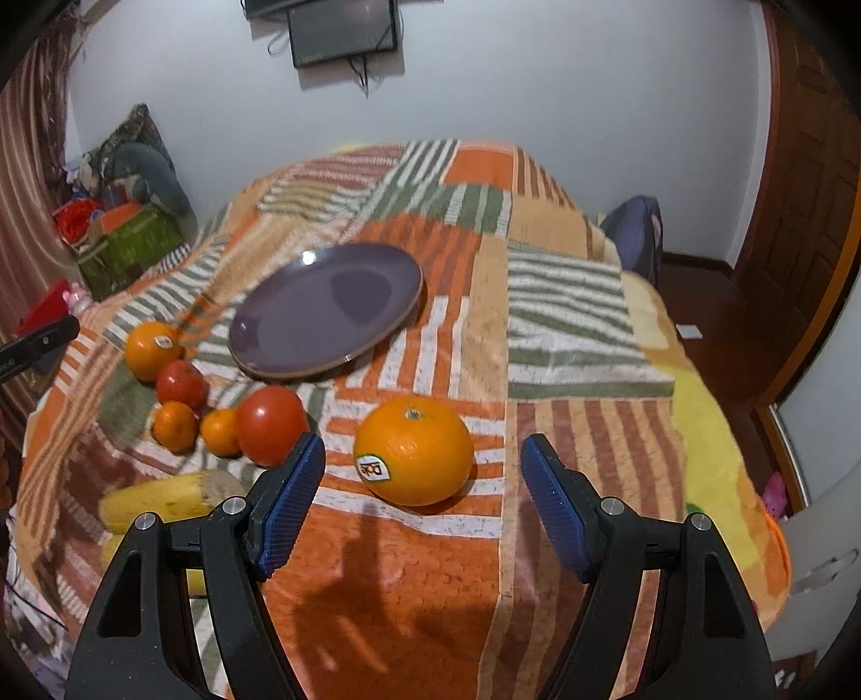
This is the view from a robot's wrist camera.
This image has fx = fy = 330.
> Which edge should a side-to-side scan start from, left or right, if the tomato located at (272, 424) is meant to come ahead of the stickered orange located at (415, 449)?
Left.
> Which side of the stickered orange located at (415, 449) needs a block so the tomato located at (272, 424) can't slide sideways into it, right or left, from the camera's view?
Left.
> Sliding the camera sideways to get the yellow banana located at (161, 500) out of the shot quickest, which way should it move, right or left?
Right.
